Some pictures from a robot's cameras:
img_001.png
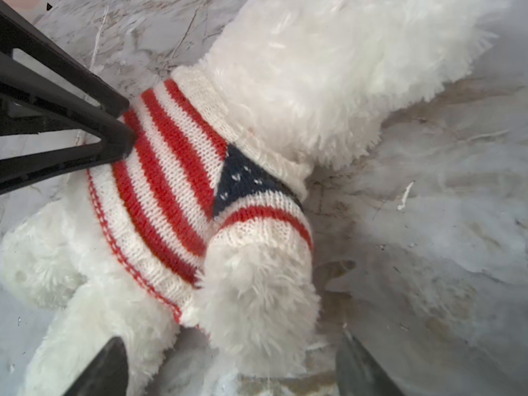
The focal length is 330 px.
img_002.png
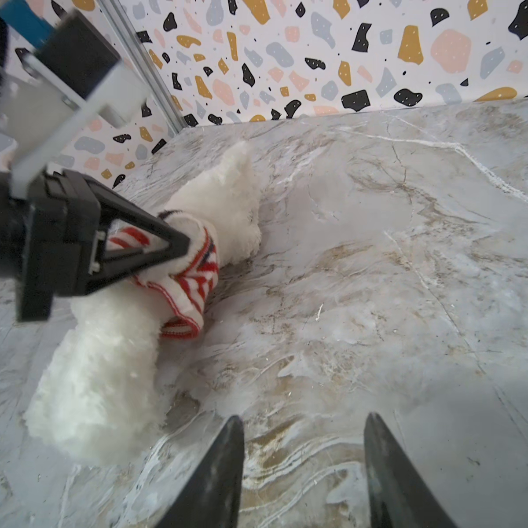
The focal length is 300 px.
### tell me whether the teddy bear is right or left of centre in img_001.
left

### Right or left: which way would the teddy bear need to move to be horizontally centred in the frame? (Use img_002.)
right

